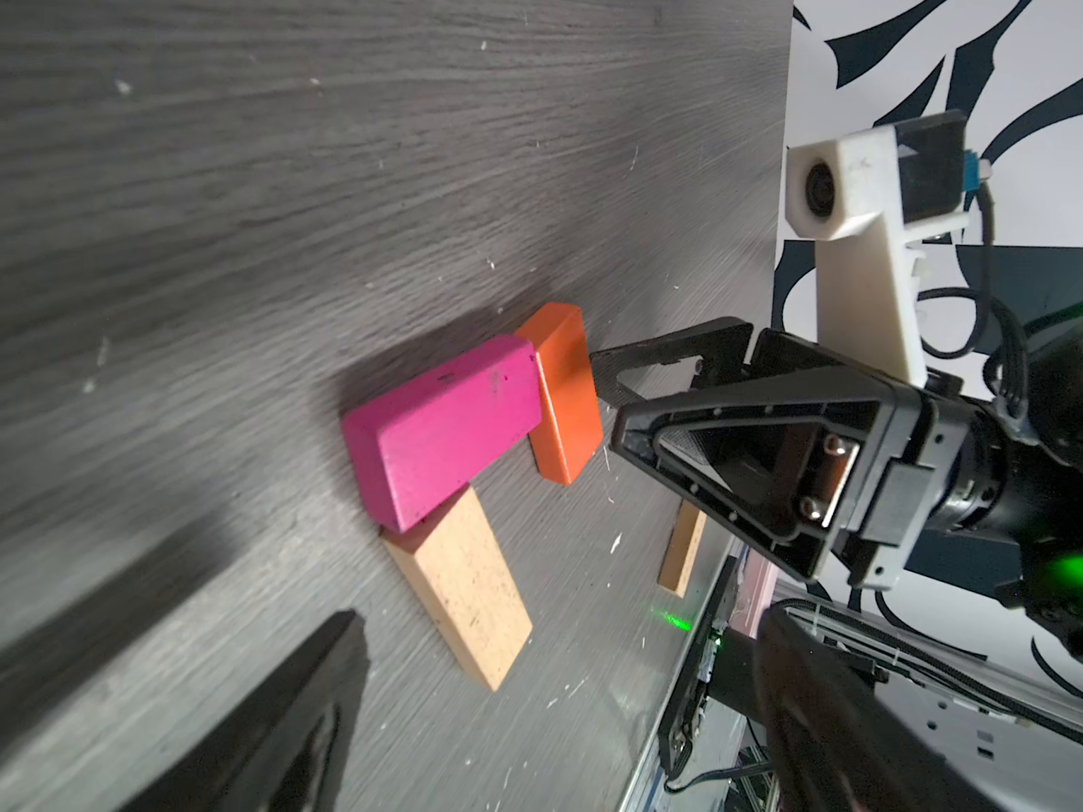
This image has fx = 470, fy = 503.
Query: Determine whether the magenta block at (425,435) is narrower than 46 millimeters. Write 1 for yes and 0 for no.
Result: 1
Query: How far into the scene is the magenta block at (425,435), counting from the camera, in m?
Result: 0.119
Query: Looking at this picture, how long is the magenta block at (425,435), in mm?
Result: 60
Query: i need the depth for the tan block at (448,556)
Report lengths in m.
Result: 0.135
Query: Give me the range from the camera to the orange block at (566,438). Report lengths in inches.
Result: 6.8
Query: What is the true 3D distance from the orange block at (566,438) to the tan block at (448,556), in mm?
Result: 58
